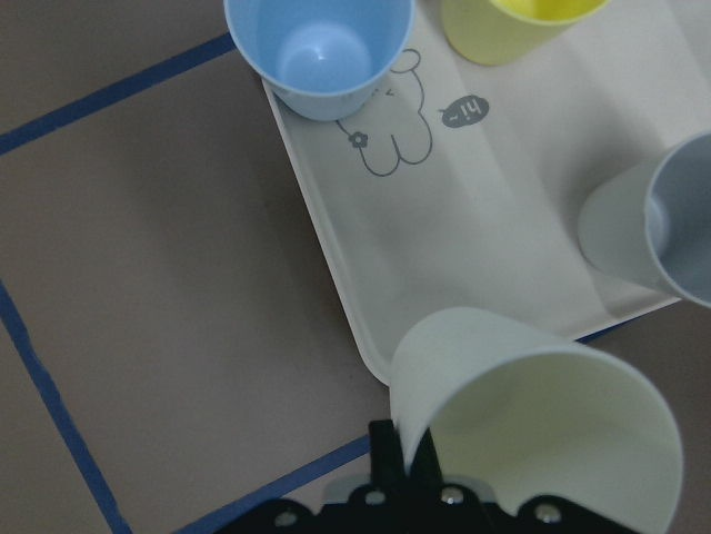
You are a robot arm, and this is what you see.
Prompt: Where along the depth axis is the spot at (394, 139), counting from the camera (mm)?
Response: 287 mm

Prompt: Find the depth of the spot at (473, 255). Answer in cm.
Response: 29 cm

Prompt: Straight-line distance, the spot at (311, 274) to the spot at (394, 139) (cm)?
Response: 9 cm

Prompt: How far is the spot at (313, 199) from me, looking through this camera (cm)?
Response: 29 cm

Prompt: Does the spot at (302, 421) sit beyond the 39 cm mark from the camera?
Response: No

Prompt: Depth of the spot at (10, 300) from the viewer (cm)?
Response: 28 cm

